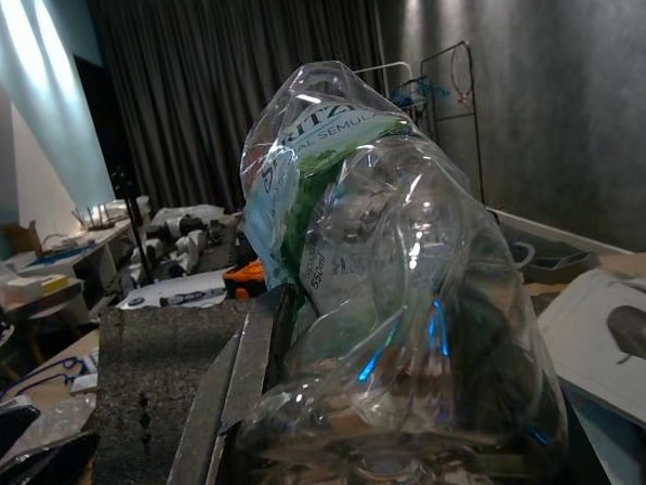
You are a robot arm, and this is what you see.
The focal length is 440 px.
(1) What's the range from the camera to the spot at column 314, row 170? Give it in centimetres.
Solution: The spot at column 314, row 170 lies at roughly 10.2 centimetres from the camera.
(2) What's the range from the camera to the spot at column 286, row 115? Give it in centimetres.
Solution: The spot at column 286, row 115 lies at roughly 13.2 centimetres from the camera.
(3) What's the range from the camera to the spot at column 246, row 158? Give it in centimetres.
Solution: The spot at column 246, row 158 lies at roughly 14.3 centimetres from the camera.
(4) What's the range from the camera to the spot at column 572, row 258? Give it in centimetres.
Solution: The spot at column 572, row 258 lies at roughly 62.6 centimetres from the camera.
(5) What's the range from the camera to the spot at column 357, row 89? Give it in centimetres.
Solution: The spot at column 357, row 89 lies at roughly 13.4 centimetres from the camera.
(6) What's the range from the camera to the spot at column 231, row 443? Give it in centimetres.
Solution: The spot at column 231, row 443 lies at roughly 6.4 centimetres from the camera.
